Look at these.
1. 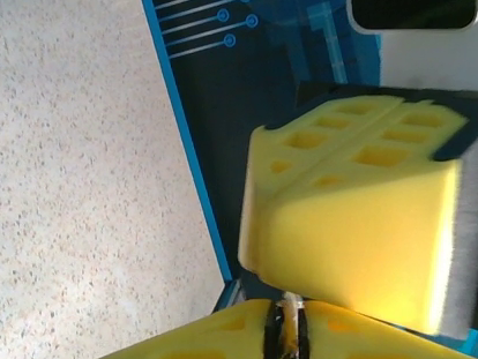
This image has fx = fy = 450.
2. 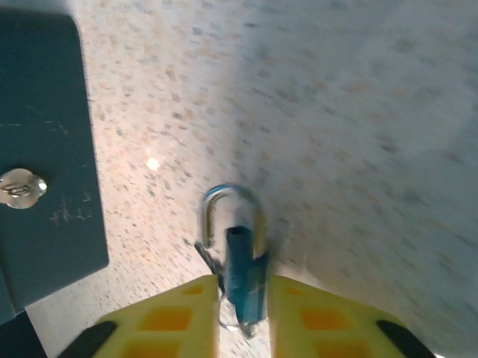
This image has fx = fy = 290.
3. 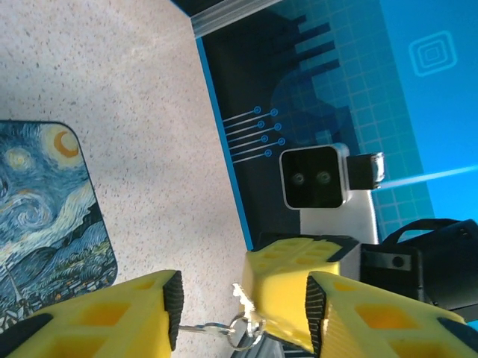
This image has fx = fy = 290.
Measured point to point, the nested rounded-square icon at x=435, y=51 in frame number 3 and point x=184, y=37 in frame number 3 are 0.53 m apart.
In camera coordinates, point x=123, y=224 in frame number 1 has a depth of 0.45 m.
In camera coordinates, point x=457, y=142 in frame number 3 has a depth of 0.59 m.
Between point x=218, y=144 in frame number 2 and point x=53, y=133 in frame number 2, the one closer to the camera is point x=218, y=144 in frame number 2.
